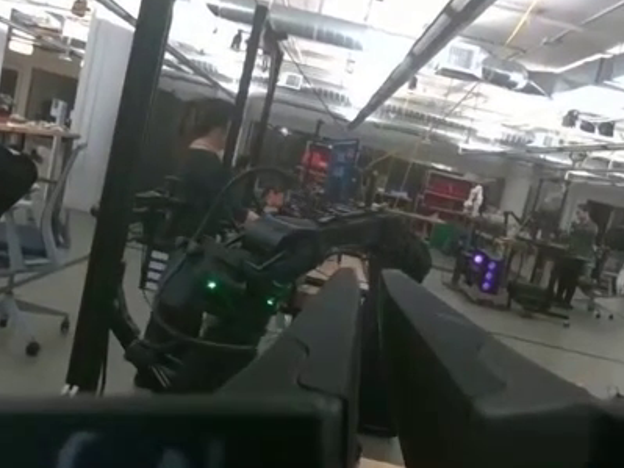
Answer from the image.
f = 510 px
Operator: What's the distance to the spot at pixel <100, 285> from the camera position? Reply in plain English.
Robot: Around 70 cm.
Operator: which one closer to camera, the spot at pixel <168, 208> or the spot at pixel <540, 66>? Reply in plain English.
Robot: the spot at pixel <168, 208>
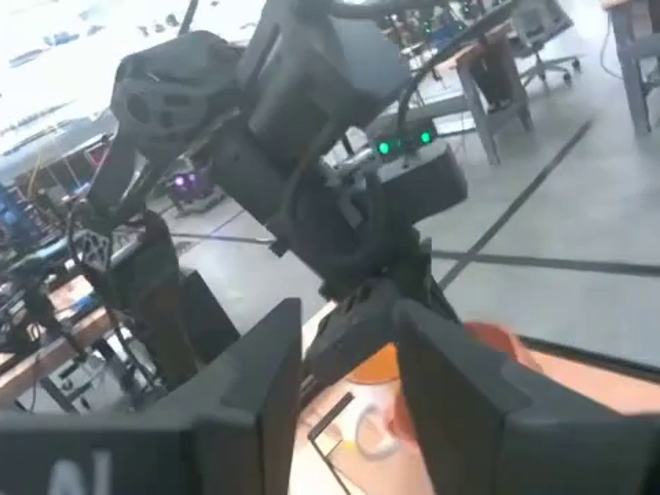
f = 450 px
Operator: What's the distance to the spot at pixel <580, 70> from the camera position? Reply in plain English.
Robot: Around 437 cm.
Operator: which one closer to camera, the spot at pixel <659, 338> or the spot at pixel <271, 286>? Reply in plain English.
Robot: the spot at pixel <659, 338>
